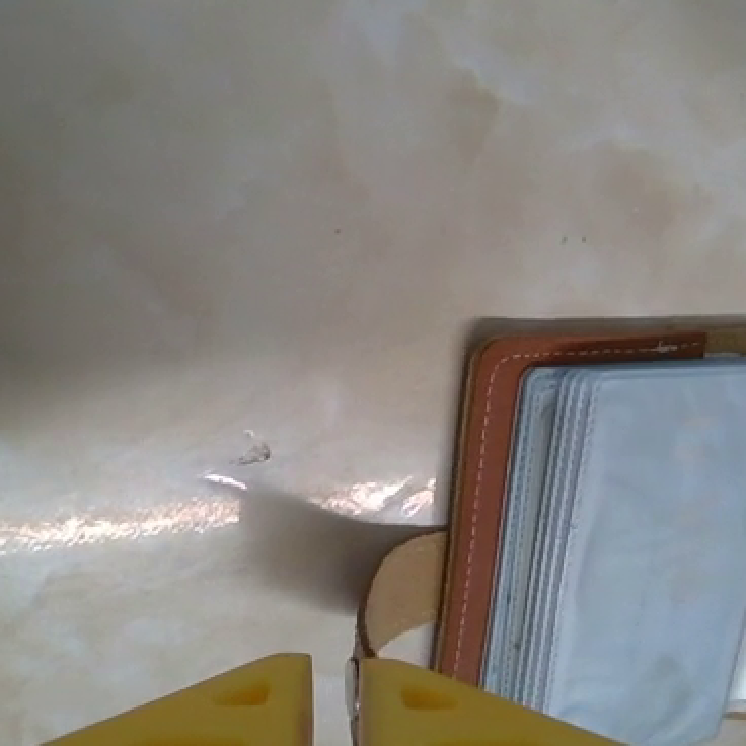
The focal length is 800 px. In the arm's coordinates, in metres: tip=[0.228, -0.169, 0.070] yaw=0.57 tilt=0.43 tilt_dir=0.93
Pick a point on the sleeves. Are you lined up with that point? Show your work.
Sleeves: at (649, 542)
Where the gripper would land: (211, 503)
Gap right in the image ~ 0.091 m
Gap up in the image ~ -0.019 m
Image right, in the arm's axes = (cos(yaw), sin(yaw)) = (cos(0.57), sin(0.57)) = (0.842, 0.540)
Image up, in the arm's axes = (-sin(yaw), cos(yaw)) = (-0.540, 0.842)
Move = gap right * image right + gap up * image up = 0.091 * (0.842, 0.540) + (-0.019) * (-0.540, 0.842) = (0.087, 0.033) m
New position = tip + move = (0.228, -0.169) + (0.087, 0.033) = (0.315, -0.136) m
Length of the move = sqrt(0.087**2 + 0.033**2) = 0.093 m
Lined up (within 0.02 m)? 0.093 >= 0.02, so no
